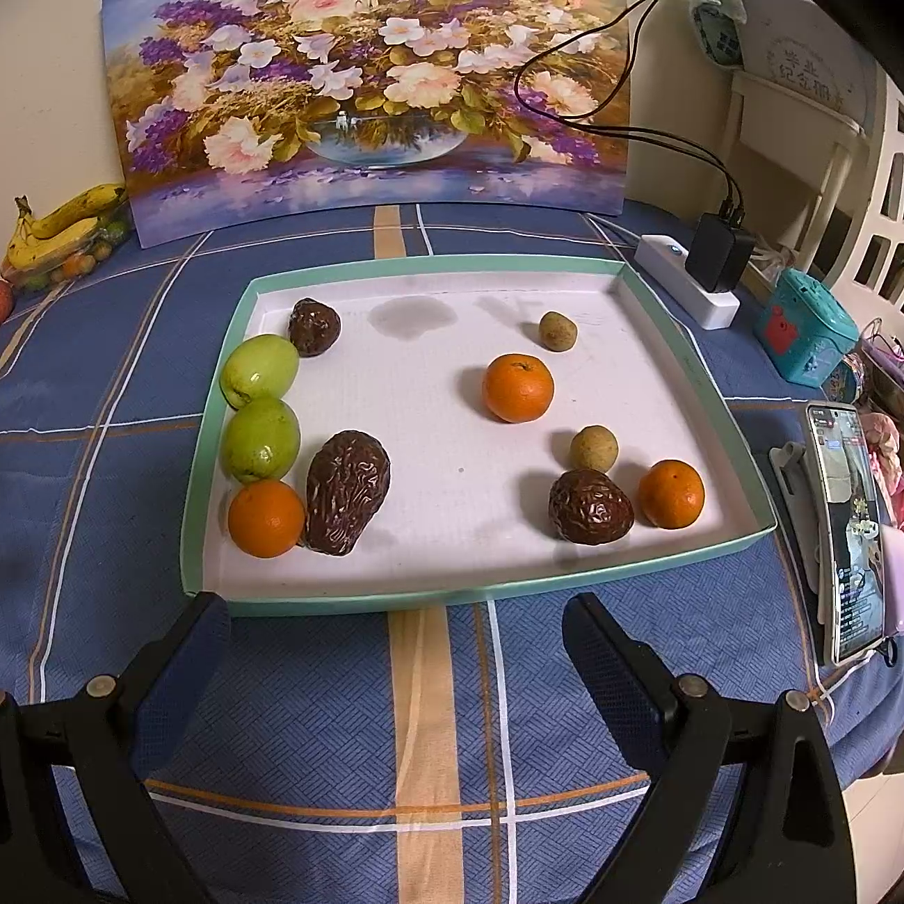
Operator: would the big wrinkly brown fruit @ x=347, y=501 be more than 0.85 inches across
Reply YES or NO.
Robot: YES.
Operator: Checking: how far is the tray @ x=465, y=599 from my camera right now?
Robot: 6.4 inches.
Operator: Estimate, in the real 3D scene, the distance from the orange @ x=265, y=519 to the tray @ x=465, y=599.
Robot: 3.5 inches.
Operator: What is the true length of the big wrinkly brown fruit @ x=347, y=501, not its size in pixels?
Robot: 2.2 inches.
